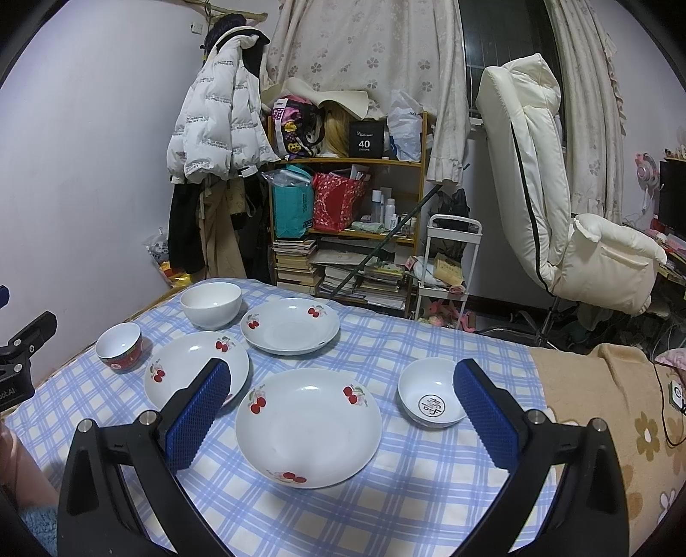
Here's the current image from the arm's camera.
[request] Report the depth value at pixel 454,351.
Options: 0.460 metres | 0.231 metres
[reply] 0.460 metres
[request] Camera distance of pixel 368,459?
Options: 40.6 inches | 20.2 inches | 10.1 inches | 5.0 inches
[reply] 10.1 inches
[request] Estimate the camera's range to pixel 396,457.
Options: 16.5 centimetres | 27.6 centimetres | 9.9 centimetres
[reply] 27.6 centimetres
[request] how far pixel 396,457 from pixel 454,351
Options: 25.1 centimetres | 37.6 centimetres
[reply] 25.1 centimetres
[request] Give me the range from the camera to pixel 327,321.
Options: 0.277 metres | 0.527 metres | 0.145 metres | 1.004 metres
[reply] 0.527 metres
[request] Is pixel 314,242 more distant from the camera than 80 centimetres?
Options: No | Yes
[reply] Yes
